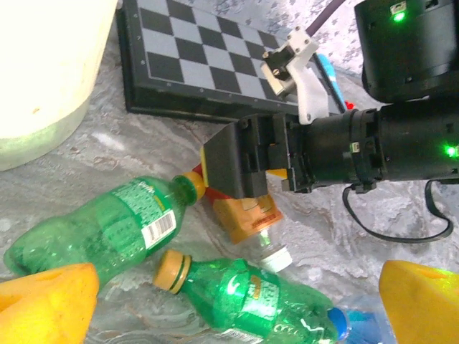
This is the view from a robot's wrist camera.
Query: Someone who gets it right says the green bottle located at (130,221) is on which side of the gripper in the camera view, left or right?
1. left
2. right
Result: 1. left
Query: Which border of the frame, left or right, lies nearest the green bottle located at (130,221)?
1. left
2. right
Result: 1. left
